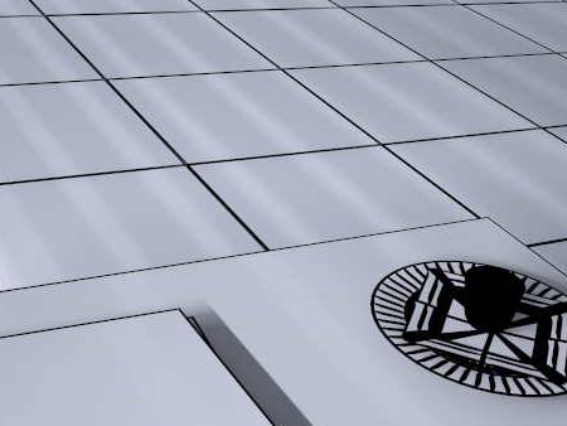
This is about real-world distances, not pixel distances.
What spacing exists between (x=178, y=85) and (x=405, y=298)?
1892 mm

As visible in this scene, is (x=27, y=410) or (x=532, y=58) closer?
(x=27, y=410)

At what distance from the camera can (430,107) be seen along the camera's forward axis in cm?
346

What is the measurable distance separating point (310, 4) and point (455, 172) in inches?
59.6

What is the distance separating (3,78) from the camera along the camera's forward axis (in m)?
3.21

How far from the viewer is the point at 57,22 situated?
3.73 meters

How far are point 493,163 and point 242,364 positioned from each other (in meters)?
1.84

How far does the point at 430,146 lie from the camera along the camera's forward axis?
3.18 meters

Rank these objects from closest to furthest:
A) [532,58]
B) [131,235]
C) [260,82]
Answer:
1. [131,235]
2. [260,82]
3. [532,58]

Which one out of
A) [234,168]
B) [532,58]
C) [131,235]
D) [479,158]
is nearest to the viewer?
[131,235]

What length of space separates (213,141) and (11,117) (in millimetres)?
540

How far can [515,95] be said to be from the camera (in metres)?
3.68

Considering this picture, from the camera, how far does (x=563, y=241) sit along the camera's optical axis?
2753 millimetres

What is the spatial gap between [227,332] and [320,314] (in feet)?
0.47

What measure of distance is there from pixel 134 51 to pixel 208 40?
302mm

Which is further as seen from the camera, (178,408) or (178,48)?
(178,48)

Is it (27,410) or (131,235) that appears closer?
(27,410)

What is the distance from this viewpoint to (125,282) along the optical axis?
157 centimetres

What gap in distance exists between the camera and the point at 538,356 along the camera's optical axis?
151cm

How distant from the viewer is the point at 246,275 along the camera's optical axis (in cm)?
163

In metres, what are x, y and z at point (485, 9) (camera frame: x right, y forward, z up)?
(0.86, 4.61, 0.86)

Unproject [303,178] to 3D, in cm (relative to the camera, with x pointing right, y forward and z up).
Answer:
(5, 288, 9)

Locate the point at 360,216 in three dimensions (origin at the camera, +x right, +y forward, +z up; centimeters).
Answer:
(19, 273, -1)
